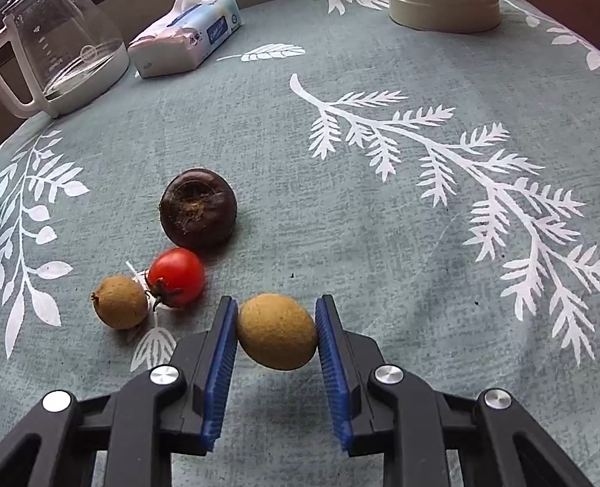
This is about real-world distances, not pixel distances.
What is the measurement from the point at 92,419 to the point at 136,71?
47.4cm

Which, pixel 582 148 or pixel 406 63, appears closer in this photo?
pixel 582 148

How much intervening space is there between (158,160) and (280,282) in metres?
0.152

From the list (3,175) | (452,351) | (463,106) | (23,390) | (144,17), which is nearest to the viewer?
(452,351)

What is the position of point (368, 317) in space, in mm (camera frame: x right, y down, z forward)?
(28, 30, 142)

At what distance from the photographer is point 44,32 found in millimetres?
328

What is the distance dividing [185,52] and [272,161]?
8.60 inches

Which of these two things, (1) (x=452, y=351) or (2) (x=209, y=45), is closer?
(1) (x=452, y=351)

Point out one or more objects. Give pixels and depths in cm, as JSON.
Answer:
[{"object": "cherry tomato", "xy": [177, 276], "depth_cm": 15.5}, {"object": "dark round fruit", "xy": [199, 209], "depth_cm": 17.6}, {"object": "bench", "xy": [398, 238], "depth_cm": 16.1}, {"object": "yellow-brown fruit", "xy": [277, 332], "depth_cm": 11.2}]

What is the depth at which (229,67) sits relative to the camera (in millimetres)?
317

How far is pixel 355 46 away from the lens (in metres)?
0.281

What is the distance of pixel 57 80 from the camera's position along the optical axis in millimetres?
386

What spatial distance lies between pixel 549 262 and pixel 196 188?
173 mm

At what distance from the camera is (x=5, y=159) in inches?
14.08

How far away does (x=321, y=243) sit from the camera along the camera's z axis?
0.170 metres

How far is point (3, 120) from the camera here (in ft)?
2.053

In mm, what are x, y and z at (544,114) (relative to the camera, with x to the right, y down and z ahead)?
(162, -80, 186)

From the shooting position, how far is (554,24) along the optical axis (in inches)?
9.98
